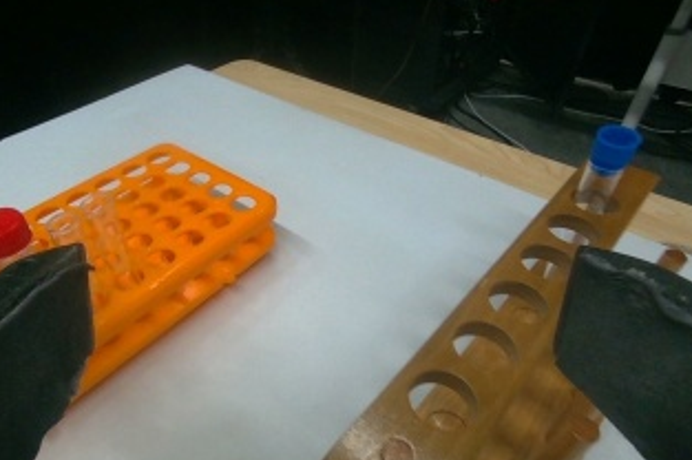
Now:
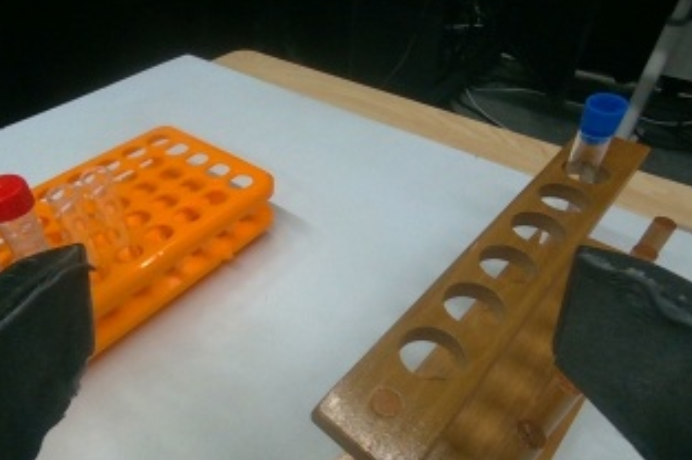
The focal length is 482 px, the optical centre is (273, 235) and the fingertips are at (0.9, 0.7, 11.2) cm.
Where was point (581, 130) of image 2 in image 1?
[591, 160]
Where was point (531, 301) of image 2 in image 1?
[542, 343]
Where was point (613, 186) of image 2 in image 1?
[622, 218]
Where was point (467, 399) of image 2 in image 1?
[479, 450]
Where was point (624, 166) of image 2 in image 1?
[634, 197]
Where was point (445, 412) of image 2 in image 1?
out of view
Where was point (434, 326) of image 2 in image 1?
[445, 369]
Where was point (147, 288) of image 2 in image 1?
[148, 314]
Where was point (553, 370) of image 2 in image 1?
[562, 405]
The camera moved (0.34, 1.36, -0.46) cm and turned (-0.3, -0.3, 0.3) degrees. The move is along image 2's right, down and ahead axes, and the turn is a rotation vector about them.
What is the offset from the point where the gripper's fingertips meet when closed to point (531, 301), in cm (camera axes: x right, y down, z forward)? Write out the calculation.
Same point in image 1: (542, 343)
Lens distortion: small
Corrected for the turn = (542, 343) rotated by (0.3, 0.3, -0.3) degrees = (546, 339)
Parallax in y = 339 - 301 = 38 px
Pixels from centre = 339 - 235 = 104 px
Depth = (focal length × move down - pixels from centre × move ahead) / parallax = (482 × 1.36 - 104 × (-0.46)) / 38 = (655.52 - (-47.84)) / 38 = 703.36 / 38 = 18.5 cm
Right of the camera = (x - centre x) × depth / focal length = (531 - 273) × 18.5 / 482 = 9.9 cm
Down from the camera = (y - centre y) × depth / focal length = (301 - 235) × 18.5 / 482 = 2.5 cm
From the fingertips = (right, down, depth) - fingertips = (9.9, 2.5, 18.5) - (0.9, 0.7, 11.2) = (9.0, 1.8, 7.3) cm
Between the fingers? no
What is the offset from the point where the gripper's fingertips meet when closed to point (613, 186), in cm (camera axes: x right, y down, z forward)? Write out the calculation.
Same point in image 1: (622, 218)
Lens distortion: small
Corrected for the turn = (622, 218) rotated by (0.3, 0.3, -0.3) degrees = (626, 214)
Parallax in y = 214 - 186 = 28 px
Pixels from centre = 214 - 235 = -21 px
Depth = (focal length × move down - pixels from centre × move ahead) / parallax = (482 × 1.36 - (-21) × (-0.46)) / 28 = (655.52 - 9.66) / 28 = 645.86 / 28 = 23.1 cm
Right of the camera ≈ 16.5 cm
Down from the camera ≈ -2.4 cm
From the fingertips = (right, down, depth) - fingertips = (16.5, -2.4, 23.1) - (0.9, 0.7, 11.2) = (15.6, -3.1, 11.9) cm
Between the fingers? no
